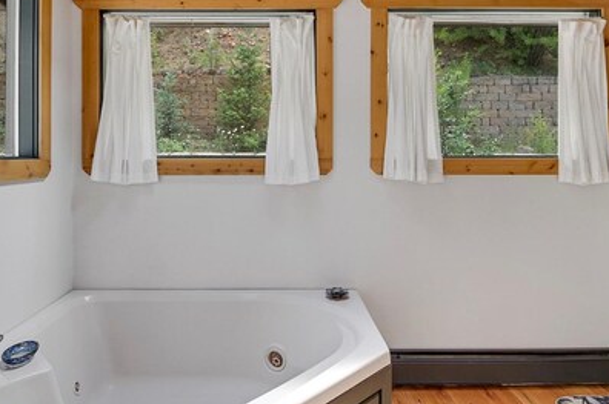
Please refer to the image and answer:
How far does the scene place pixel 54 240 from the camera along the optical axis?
1998 mm

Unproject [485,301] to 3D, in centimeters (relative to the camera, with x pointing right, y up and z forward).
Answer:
(94, -51, 237)

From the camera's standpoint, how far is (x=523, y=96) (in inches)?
91.3

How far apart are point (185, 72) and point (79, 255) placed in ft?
3.64

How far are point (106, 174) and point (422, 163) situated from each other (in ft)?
5.16

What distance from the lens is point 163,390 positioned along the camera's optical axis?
6.79ft

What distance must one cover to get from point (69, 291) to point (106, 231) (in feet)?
1.12

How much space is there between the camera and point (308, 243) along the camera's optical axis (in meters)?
2.27

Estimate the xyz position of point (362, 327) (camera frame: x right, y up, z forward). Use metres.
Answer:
(0.23, -0.50, 1.83)

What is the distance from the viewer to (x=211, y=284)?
2.26 meters

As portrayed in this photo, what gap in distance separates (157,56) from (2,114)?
801mm

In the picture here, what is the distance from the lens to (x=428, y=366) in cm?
231

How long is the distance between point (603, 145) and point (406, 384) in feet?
5.15

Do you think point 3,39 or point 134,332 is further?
point 134,332

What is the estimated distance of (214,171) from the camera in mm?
2189

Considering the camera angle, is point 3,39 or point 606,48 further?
point 606,48

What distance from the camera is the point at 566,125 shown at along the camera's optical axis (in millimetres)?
2229

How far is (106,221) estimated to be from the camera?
2202 millimetres

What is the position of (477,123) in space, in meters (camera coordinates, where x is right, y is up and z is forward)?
(0.92, 0.43, 2.32)

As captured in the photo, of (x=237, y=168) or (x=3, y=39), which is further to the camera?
(x=237, y=168)

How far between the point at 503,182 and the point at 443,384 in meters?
1.08
